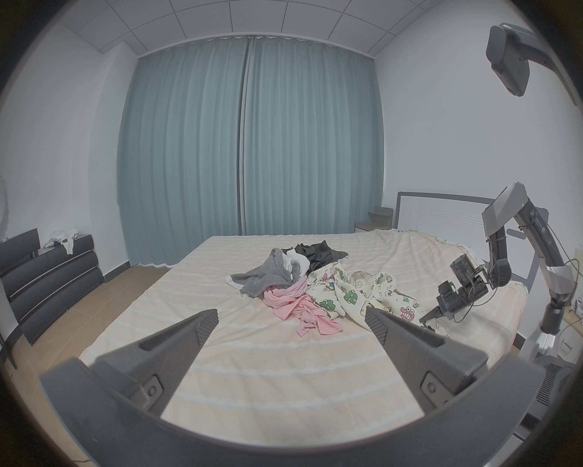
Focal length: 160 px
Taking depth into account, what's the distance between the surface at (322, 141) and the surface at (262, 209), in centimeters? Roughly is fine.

99

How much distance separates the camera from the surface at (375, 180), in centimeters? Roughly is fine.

182

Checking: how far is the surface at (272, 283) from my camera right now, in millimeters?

477

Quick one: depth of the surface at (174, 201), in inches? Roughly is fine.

57

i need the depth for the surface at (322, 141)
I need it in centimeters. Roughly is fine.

155

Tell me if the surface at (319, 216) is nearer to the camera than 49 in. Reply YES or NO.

NO

